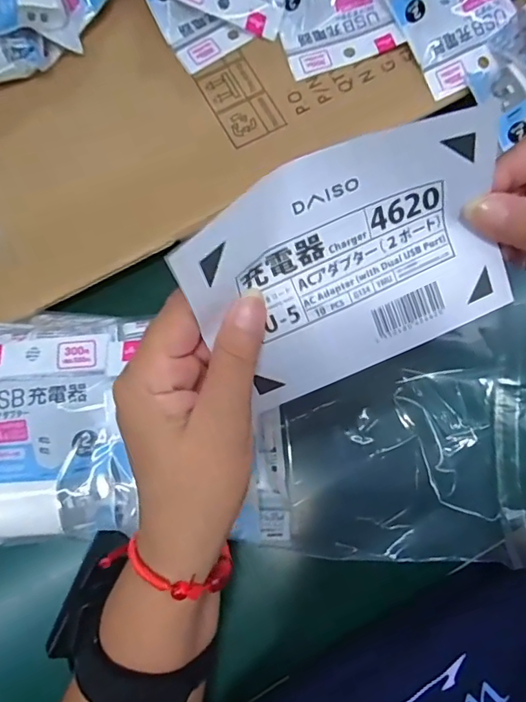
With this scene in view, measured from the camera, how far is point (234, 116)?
42.9cm

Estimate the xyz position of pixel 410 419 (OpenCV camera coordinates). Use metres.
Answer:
(0.111, 0.052, 0.365)

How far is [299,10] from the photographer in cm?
44.0

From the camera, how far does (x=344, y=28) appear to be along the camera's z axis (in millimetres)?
442

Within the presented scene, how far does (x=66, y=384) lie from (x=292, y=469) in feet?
0.540

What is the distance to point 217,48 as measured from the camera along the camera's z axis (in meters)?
0.452

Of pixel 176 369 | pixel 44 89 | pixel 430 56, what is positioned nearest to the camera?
pixel 176 369

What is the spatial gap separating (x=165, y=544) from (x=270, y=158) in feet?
1.005

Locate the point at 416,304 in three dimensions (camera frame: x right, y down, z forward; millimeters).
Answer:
(76, -22, 244)

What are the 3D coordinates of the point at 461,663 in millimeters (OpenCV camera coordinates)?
(96, 151, 223)

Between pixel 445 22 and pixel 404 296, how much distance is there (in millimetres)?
303

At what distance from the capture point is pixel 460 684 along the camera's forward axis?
0.215m

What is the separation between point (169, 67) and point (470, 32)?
24.7 centimetres

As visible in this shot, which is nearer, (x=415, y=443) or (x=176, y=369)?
(x=176, y=369)

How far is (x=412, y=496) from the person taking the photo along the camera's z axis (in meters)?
0.348

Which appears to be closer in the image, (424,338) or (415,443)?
(424,338)

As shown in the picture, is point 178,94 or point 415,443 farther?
point 178,94

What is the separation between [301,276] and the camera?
0.235 metres

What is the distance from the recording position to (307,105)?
0.422 metres

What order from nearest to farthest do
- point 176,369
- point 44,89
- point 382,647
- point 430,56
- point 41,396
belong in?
point 176,369 → point 382,647 → point 41,396 → point 430,56 → point 44,89

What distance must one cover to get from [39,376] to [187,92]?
0.261 meters

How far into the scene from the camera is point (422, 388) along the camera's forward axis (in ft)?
1.203

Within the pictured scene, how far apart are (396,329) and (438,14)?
12.45 inches
